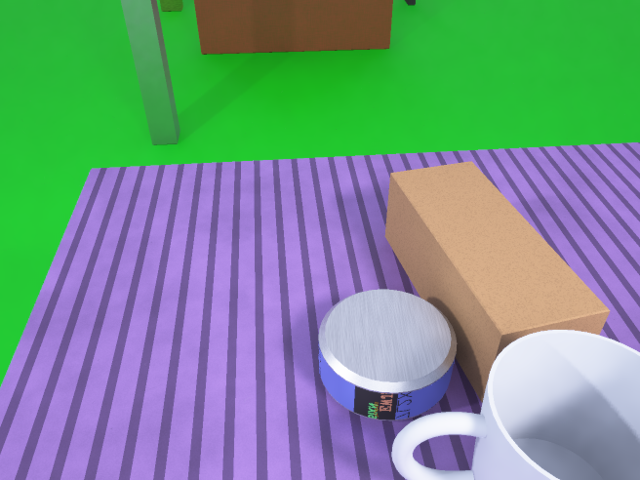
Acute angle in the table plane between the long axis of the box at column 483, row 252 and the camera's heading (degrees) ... 15°
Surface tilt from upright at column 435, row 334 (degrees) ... 90°
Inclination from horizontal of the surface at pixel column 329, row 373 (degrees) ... 89°
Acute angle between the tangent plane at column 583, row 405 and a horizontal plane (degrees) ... 86°
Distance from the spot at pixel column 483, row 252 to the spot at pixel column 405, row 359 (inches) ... 4in
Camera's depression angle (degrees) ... 38°
